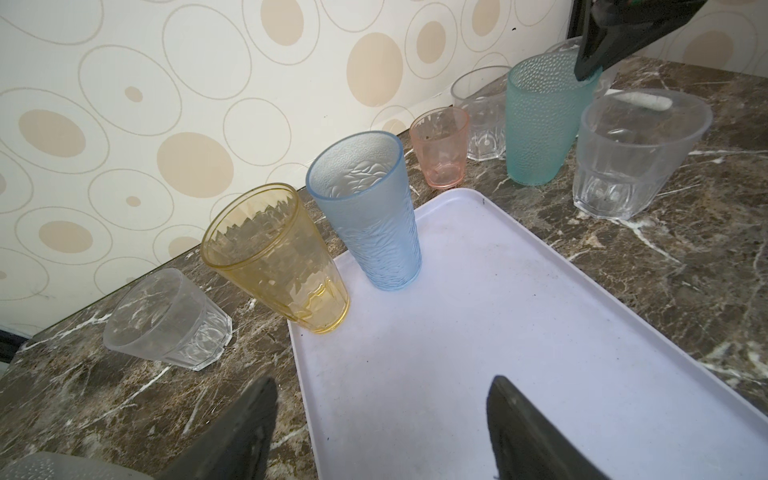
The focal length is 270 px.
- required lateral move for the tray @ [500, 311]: right
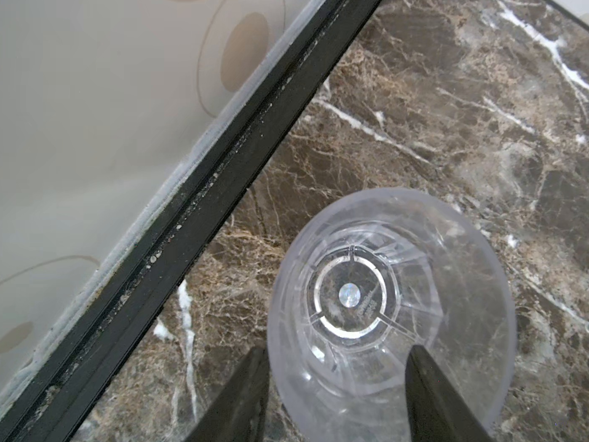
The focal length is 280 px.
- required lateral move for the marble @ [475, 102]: right
